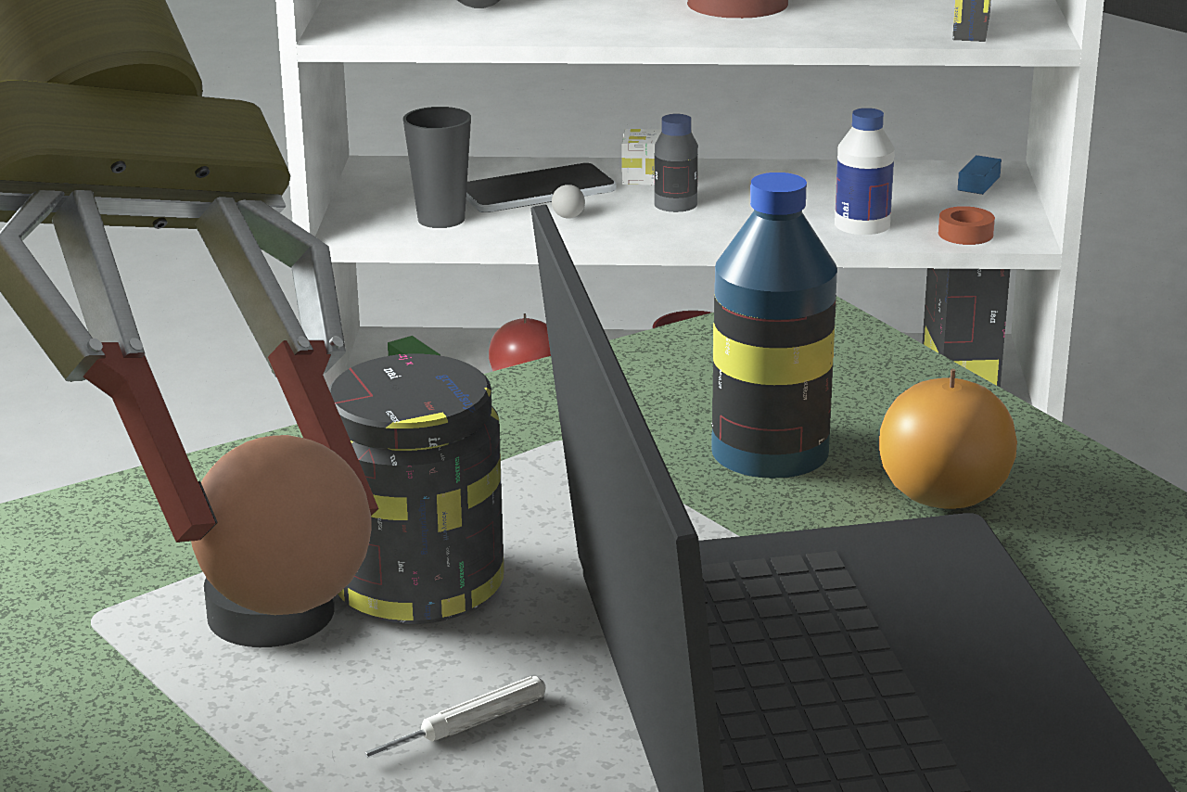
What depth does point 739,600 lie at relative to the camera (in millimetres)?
1071

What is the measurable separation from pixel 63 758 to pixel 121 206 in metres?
0.356

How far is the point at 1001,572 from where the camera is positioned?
1.093 meters

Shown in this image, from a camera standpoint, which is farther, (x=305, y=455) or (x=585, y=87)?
(x=585, y=87)

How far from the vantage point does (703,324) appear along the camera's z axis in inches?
54.99

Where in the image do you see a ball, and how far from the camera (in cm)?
(283,525), 65.6 cm

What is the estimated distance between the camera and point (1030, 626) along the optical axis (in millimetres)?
1048

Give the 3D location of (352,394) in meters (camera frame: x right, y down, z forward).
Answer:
(-0.117, -0.001, 1.053)

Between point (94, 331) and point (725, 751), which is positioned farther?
point (725, 751)

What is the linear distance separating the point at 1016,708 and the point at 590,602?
0.225 m

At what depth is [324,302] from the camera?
2.448 ft

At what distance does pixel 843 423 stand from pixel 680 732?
46.5cm

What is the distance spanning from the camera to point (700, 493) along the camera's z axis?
119.5 cm

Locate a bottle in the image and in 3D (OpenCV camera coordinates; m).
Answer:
(773,338), at (0.098, -0.031, 1.172)

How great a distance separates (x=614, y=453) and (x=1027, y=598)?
294 millimetres

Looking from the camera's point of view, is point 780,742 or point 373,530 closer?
point 780,742

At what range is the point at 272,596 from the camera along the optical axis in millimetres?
665

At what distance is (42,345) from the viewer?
0.670 metres

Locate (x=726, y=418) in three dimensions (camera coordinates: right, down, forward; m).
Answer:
(0.074, 0.013, 1.208)
